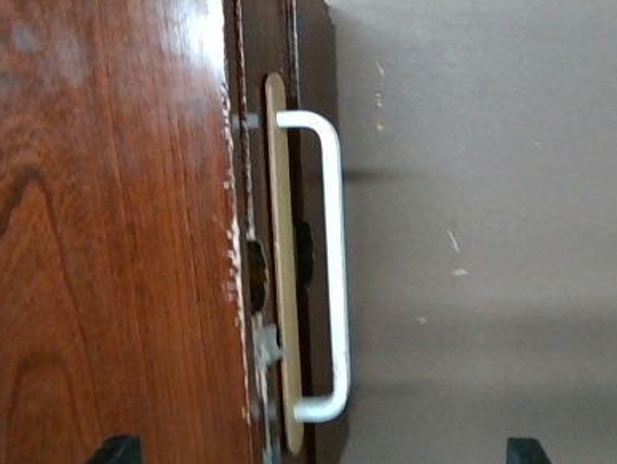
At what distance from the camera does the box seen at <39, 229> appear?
Roughly 30.3 cm
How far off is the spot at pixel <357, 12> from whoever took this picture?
Roughly 45.9 cm
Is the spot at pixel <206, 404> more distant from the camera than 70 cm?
No
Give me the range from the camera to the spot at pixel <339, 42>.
Roughly 46.5 cm
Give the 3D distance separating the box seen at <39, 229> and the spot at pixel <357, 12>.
Roughly 27.8 cm
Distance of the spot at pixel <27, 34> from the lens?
Roughly 29.2 cm
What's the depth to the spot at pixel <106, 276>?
Roughly 29.8 cm
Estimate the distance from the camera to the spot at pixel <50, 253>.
Roughly 30.4 cm
